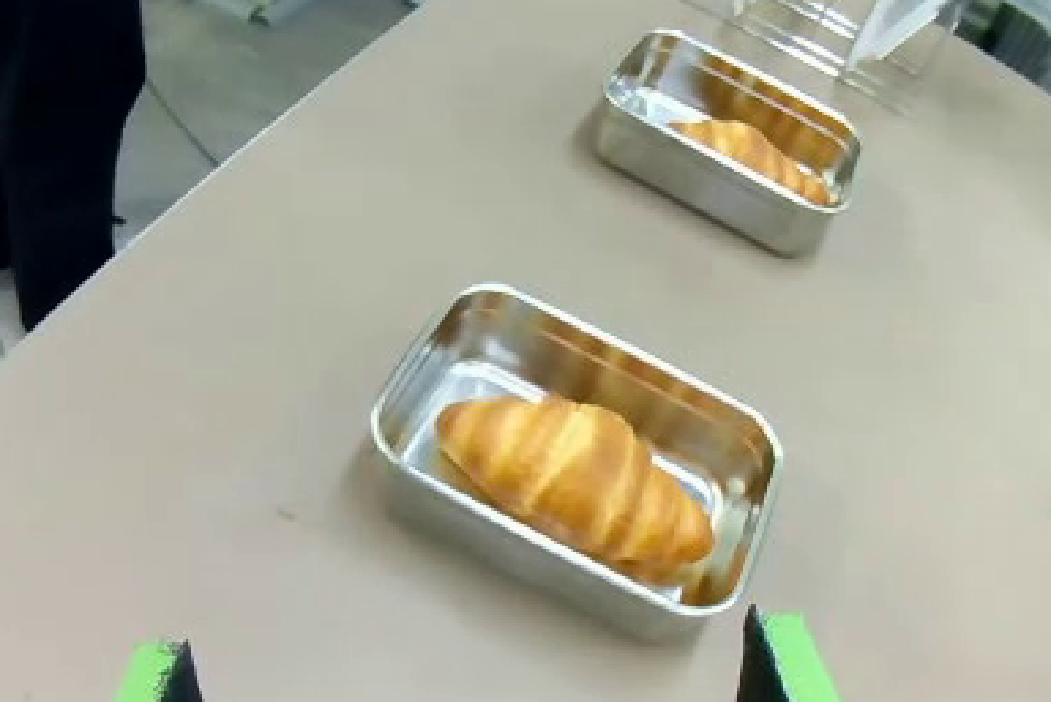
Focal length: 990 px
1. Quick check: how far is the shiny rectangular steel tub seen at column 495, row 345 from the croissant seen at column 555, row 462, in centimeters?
Approx. 7.9 cm
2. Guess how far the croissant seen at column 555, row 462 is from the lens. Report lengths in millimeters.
Approx. 457 mm
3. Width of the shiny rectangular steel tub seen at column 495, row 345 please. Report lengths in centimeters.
Approx. 12.6 cm
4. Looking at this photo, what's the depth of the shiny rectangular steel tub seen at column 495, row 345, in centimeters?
Approx. 50.7 cm
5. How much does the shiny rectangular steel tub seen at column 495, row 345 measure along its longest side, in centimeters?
Approx. 18.8 cm
